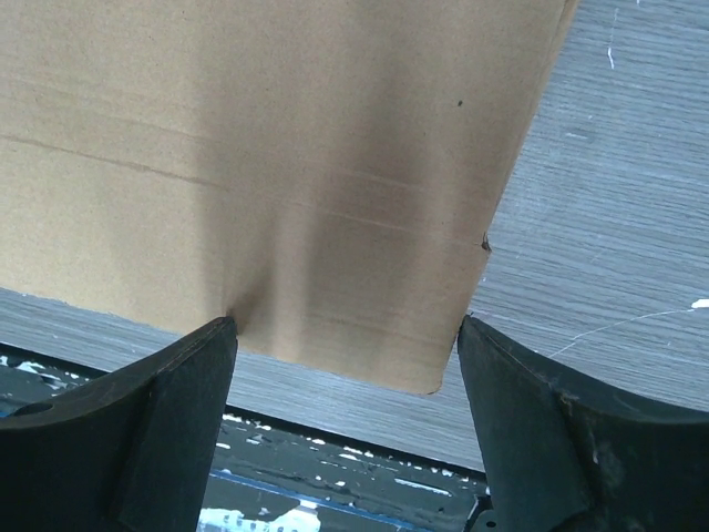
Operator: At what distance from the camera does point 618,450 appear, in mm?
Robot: 60 millimetres.
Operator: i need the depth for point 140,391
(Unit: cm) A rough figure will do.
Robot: 8 centimetres.
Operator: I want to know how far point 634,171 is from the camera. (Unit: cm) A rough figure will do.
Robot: 18 centimetres.
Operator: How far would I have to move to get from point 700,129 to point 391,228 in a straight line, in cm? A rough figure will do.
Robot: 14 centimetres.
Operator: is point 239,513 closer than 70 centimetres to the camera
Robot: Yes.
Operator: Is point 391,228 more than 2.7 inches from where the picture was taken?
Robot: Yes.
